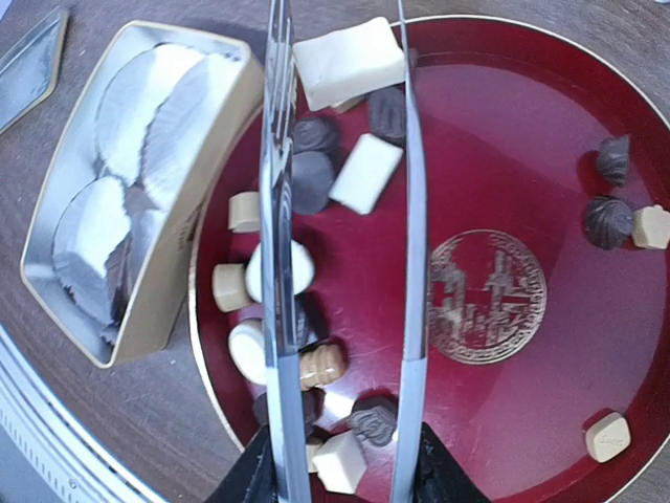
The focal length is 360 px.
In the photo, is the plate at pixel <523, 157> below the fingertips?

no

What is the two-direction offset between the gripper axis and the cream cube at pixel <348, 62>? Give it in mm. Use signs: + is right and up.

[1, 100]

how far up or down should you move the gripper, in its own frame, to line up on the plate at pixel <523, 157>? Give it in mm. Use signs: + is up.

64

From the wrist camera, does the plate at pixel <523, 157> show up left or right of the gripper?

right

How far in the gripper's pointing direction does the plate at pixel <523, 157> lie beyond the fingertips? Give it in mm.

113

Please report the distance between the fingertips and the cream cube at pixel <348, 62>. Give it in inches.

4.5

